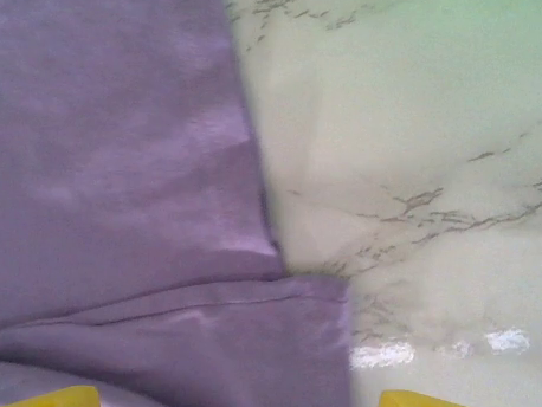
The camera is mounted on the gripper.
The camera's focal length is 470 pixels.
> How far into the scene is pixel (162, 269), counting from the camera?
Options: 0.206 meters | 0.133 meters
0.206 meters
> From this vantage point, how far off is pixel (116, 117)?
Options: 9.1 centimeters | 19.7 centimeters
19.7 centimeters
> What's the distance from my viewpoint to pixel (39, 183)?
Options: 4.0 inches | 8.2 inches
8.2 inches
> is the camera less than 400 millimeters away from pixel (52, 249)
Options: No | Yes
Yes
